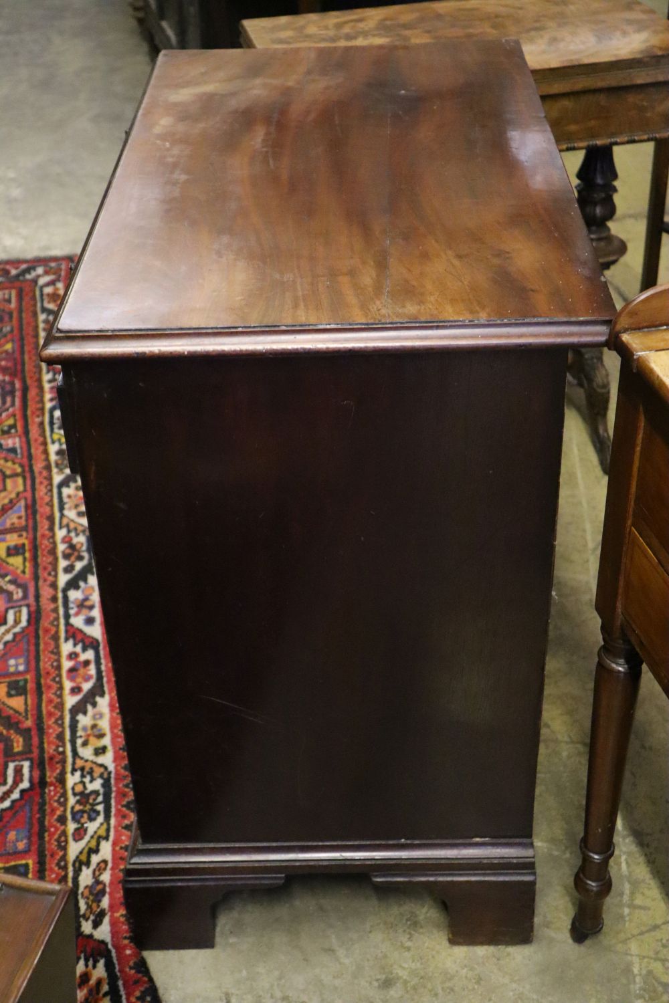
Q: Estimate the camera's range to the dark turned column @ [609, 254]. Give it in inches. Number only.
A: 115.5
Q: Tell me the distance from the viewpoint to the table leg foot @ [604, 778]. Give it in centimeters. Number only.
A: 202.4
